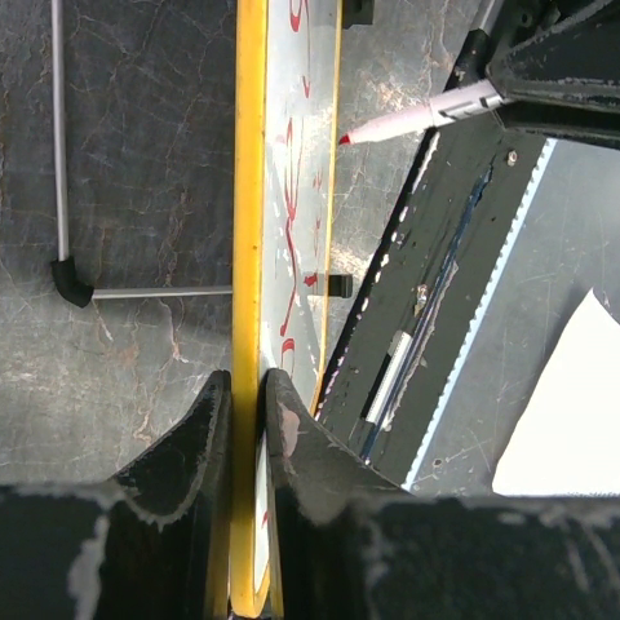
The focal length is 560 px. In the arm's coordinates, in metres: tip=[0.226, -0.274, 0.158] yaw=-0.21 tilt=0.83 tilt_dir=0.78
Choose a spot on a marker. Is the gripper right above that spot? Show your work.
Marker: at (465, 102)
Where the gripper would land: (94, 293)
Error right in the image: about 0.087 m
Error up in the image: about 0.077 m
Image right, in the arm's axes = (cos(yaw), sin(yaw)) = (cos(-0.21), sin(-0.21)) = (0.978, -0.208)
Image up, in the arm's axes = (-sin(yaw), cos(yaw)) = (0.208, 0.978)
Move = error right * image right + error up * image up = 0.087 * (0.978, -0.208) + 0.077 * (0.208, 0.978) = (0.101, 0.057) m
Goal = tip + move = (0.226, -0.274) + (0.101, 0.057) = (0.327, -0.217) m
Distance to move = sqrt(0.101^2 + 0.057^2) = 0.116 m
Lined up (within 0.02 m)? 0.116 >= 0.02, so no
